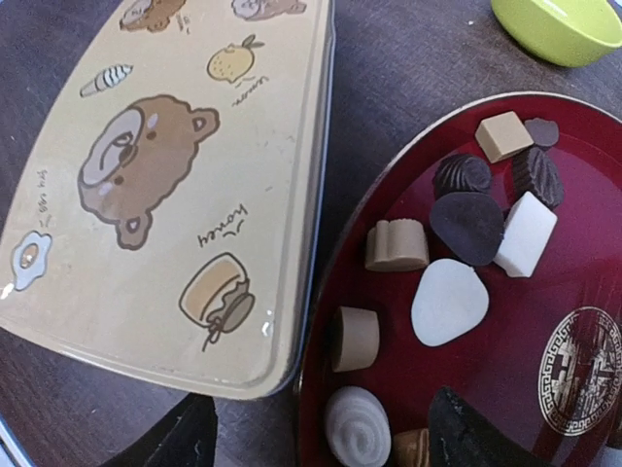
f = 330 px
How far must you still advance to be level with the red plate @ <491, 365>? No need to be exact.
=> 29 mm.
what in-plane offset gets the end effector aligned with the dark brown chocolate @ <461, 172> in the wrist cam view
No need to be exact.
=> 62 mm right and 57 mm up.
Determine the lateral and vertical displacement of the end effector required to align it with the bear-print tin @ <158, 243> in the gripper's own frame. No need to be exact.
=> 46 mm left and 49 mm up.
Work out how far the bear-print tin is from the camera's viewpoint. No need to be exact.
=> 86 mm.
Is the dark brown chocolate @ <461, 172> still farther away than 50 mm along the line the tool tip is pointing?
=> Yep.
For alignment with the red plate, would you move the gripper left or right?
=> Right.
